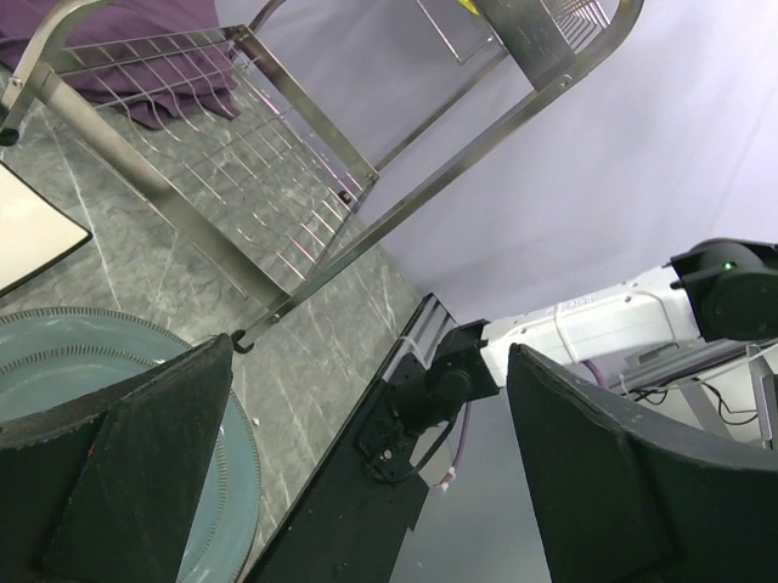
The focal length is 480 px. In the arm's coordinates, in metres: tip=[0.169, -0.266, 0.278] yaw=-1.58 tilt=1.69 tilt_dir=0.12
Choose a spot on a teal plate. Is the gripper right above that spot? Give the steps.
Teal plate: pixel (61, 352)
Going straight down, the gripper lands at: (48, 565)
Offset right in the image: about -0.061 m (as if seen from straight overhead; perspective puts the point's pixel right of the landing spot)
Offset up in the image: about 0.102 m
Image right, in the arm's axes = (cos(yaw), sin(yaw)) = (cos(-1.58), sin(-1.58)) = (-0.009, -1.000)
Image up, in the arm's axes = (-sin(yaw), cos(yaw)) = (1.000, -0.009)
Move = offset right * image right + offset up * image up = -0.061 * (-0.009, -1.000) + 0.102 * (1.000, -0.009) = (0.103, 0.060) m
New position = tip + move = (0.169, -0.266) + (0.103, 0.060) = (0.272, -0.206) m
Distance to move = sqrt(0.103^2 + 0.060^2) = 0.119 m
Lined up (within 0.02 m)? 0.119 >= 0.02, so no
